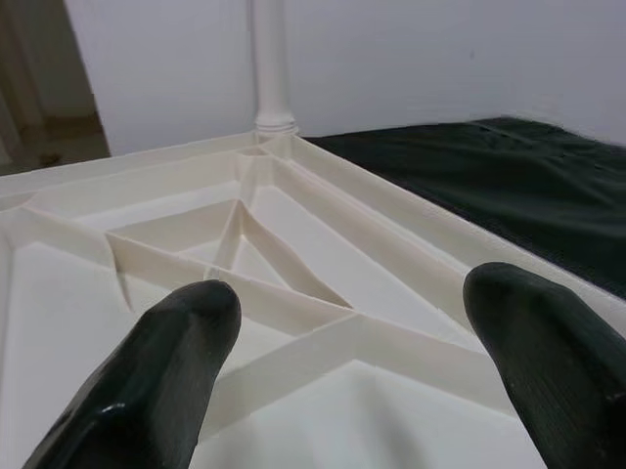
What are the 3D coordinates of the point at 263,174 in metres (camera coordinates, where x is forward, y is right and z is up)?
(0.391, -0.051, 0.060)

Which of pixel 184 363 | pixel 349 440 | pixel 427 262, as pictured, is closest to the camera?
pixel 184 363

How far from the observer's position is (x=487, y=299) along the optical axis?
9.2 centimetres

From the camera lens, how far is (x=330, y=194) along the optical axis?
1.115ft

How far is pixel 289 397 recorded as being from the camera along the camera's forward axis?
190 millimetres

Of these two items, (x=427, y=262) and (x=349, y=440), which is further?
(x=427, y=262)

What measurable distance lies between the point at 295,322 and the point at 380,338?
0.046 metres

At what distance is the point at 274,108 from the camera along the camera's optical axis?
46.2 centimetres

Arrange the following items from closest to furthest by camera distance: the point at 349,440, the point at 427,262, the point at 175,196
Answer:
the point at 349,440 → the point at 427,262 → the point at 175,196

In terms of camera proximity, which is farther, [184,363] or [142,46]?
[142,46]

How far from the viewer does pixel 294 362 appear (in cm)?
19.0

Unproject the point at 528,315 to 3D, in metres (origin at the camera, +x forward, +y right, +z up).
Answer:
(0.076, 0.041, -0.015)

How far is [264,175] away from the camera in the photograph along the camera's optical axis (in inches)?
15.39

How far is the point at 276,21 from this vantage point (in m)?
0.433

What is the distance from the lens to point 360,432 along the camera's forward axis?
176mm

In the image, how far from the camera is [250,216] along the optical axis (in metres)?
0.310

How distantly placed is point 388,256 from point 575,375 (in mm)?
214

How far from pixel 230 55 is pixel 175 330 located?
1.481ft

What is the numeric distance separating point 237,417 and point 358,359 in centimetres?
6.6

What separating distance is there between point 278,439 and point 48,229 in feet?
0.786

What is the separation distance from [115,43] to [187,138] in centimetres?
12.1

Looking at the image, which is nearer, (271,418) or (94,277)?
(271,418)

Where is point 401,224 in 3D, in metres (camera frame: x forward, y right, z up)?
(0.319, 0.069, 0.009)
